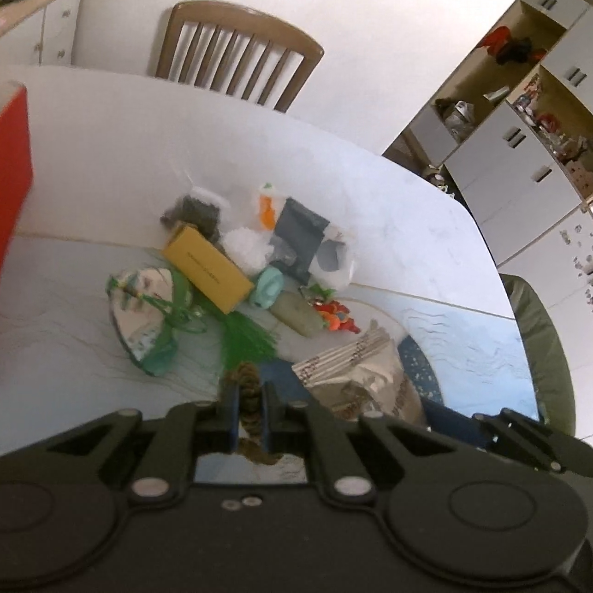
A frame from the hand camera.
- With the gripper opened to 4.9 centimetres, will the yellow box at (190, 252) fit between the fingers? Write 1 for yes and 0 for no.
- 1
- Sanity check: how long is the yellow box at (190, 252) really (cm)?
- 7.2 centimetres
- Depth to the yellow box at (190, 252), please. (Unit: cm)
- 25.3 centimetres
